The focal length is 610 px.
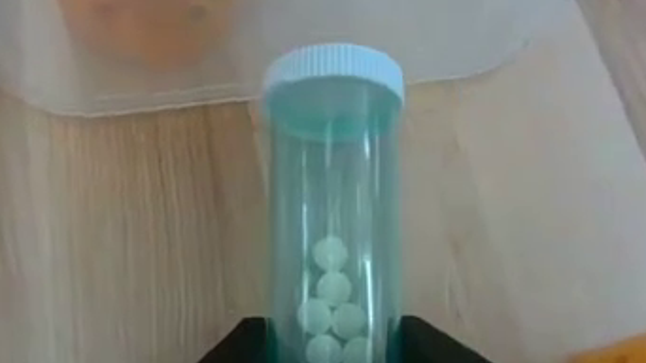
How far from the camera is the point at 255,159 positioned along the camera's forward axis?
122mm

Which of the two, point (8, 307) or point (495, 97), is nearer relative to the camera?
point (8, 307)

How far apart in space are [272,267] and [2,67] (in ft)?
0.216

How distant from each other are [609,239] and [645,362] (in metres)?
0.036

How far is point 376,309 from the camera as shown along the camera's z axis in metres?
0.103

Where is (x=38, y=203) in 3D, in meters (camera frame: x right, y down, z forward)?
(-0.053, 0.004, 0.109)

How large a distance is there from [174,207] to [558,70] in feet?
0.305

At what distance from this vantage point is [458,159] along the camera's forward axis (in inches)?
5.20

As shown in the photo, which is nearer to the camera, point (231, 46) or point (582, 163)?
point (231, 46)

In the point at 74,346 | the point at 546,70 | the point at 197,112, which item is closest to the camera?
the point at 74,346

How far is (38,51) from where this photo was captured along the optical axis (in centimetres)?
11.2

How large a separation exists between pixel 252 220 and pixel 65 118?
42 mm

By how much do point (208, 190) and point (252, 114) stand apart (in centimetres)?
1.9

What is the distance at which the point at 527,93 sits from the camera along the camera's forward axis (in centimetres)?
14.3

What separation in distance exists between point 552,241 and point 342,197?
49 millimetres

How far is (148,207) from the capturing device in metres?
0.113

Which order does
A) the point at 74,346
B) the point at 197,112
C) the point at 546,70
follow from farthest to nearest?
the point at 546,70 → the point at 197,112 → the point at 74,346

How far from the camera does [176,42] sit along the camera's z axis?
0.105 metres

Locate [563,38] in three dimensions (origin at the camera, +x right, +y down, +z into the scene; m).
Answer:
(0.056, -0.033, 0.152)

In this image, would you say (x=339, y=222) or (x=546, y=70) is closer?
(x=339, y=222)

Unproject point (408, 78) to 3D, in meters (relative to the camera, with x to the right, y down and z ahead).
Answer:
(0.018, -0.022, 0.136)

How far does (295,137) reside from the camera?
0.365ft

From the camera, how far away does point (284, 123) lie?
0.366 feet
